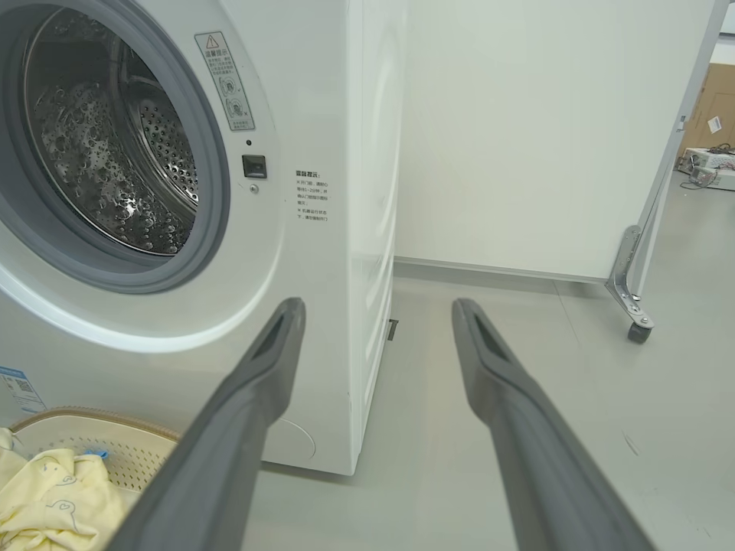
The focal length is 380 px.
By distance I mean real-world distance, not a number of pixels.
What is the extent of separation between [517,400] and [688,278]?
1.45 meters

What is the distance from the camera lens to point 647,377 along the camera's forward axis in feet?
2.49

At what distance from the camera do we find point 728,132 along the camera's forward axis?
2.33 meters

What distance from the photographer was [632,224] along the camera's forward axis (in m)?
0.90

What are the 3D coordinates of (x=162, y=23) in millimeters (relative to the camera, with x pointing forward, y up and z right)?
(309, 204, -166)

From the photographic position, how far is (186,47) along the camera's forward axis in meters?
0.32

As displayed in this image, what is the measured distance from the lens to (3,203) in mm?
423

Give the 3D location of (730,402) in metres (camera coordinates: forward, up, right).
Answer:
(0.696, -0.246, 0.704)

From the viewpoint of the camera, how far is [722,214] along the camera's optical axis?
5.693ft

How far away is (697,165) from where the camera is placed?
2233mm

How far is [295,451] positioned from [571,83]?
0.87 meters

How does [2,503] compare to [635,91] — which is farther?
[635,91]

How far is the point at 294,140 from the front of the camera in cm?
31.8

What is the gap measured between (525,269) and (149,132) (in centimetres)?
91.1

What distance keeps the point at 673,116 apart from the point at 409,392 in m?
0.79

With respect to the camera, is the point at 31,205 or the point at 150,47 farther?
the point at 31,205

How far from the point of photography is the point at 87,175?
24.54 inches

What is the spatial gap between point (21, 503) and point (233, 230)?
1.306 ft

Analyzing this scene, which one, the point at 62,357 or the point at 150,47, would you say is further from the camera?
the point at 62,357

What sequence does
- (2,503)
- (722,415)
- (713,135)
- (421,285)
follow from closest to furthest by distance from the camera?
(2,503)
(722,415)
(421,285)
(713,135)

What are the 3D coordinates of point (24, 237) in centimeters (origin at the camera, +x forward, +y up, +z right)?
(43.4, 4.6, -40.8)

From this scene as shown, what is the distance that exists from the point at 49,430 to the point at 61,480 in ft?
0.25

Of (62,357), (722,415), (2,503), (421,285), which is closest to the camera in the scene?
(2,503)
